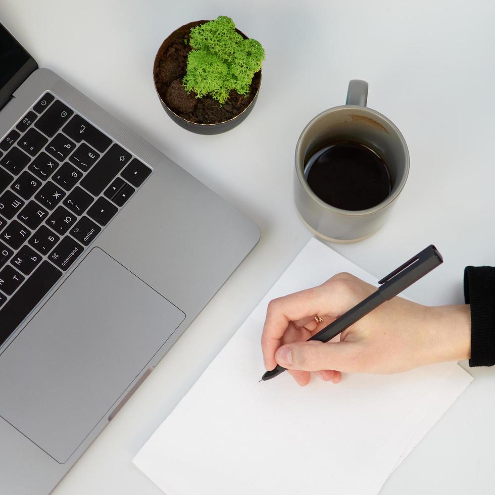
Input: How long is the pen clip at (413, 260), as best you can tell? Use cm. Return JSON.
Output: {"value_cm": 3.8}
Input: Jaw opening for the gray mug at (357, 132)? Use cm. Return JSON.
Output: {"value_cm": 8.2}
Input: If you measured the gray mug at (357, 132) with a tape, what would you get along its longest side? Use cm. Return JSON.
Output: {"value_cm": 11.8}
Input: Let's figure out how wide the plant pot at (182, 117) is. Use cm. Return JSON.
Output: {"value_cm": 8.6}
